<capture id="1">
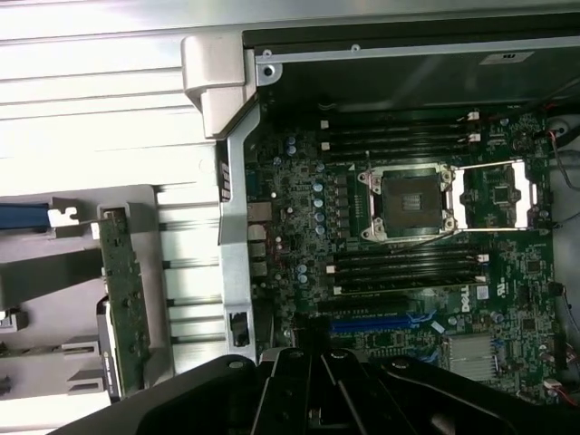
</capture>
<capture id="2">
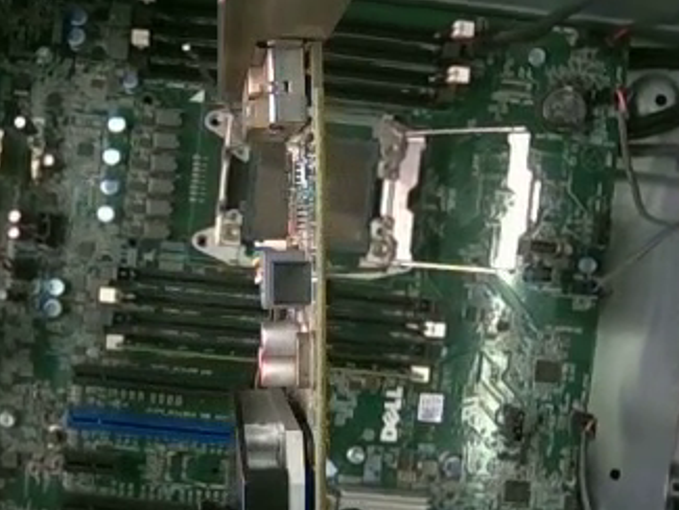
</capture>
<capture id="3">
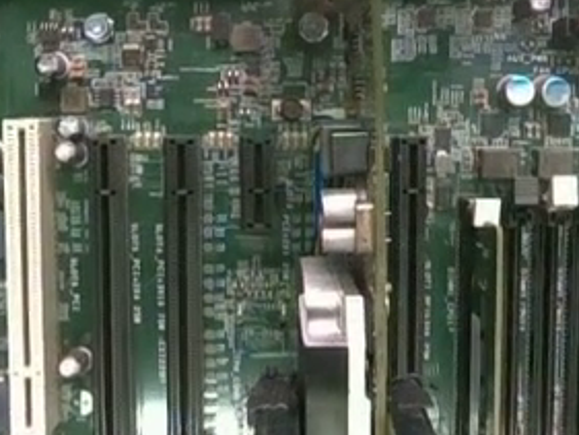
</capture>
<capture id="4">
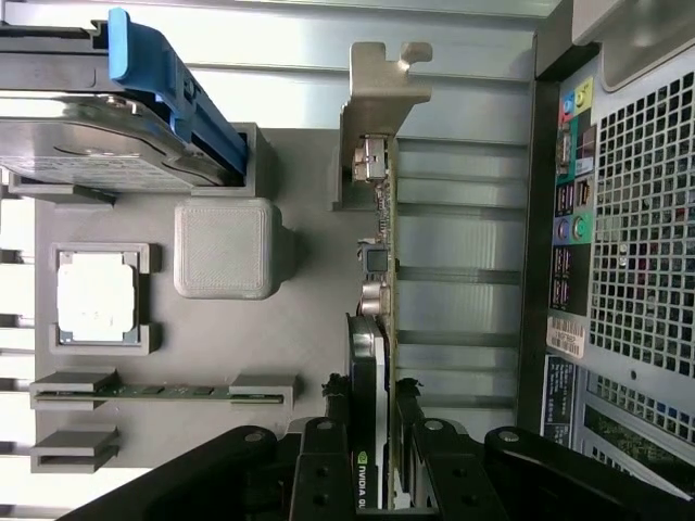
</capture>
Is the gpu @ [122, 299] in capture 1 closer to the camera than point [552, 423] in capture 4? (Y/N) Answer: N.
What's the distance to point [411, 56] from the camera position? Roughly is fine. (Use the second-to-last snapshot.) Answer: 9 inches.
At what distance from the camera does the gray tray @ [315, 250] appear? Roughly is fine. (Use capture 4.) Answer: 10 inches.
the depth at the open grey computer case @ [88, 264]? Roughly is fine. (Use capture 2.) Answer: 15 inches.
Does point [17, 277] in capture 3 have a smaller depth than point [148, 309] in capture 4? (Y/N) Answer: Y.
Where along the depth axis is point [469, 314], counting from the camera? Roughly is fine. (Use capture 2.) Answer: 16 inches.
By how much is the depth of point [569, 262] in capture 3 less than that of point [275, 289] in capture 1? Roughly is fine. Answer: 5 inches.
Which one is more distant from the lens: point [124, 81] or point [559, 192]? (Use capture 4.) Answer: Point [559, 192].
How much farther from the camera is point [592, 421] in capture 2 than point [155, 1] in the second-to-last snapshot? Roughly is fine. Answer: 7 inches.
